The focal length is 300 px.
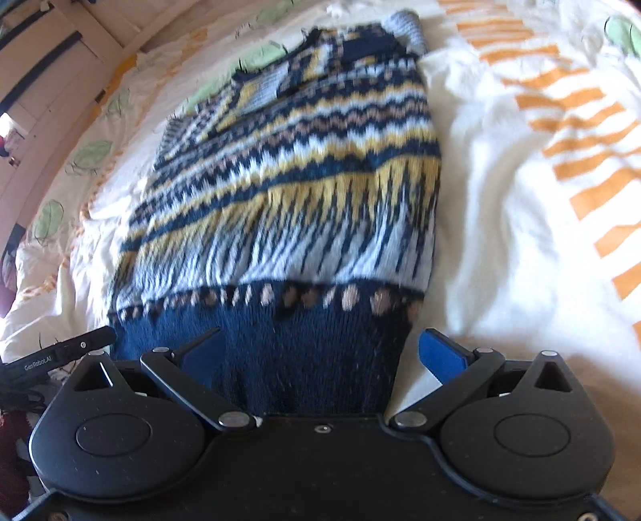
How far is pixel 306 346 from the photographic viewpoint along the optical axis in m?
0.16

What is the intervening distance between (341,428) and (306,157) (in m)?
0.22

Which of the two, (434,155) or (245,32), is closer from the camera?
(434,155)

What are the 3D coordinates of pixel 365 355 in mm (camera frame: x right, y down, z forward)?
(21, 47, 146)

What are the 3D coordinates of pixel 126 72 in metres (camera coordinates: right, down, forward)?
(-0.872, -0.839, 0.903)

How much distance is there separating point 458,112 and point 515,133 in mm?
50

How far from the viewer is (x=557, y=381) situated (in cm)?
6.4

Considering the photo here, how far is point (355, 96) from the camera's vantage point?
0.25 metres

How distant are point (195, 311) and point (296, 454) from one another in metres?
0.19

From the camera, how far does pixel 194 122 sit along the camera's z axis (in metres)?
0.41

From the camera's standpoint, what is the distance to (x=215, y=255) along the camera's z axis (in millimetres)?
224

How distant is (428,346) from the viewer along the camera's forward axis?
0.12 m

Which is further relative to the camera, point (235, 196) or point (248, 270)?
point (235, 196)

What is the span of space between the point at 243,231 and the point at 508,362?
0.643 feet

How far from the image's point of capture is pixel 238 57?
1.684 ft

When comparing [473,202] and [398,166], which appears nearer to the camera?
[473,202]

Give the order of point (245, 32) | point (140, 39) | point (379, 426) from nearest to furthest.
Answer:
point (379, 426)
point (245, 32)
point (140, 39)

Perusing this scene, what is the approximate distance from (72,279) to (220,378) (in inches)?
18.28

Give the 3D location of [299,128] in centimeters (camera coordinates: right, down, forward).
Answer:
(-2.1, -12.0, 24.7)

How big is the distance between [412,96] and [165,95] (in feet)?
2.49

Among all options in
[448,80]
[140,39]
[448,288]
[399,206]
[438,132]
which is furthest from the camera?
[140,39]

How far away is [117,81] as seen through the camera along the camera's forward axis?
0.90 m

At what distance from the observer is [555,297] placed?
11.9cm
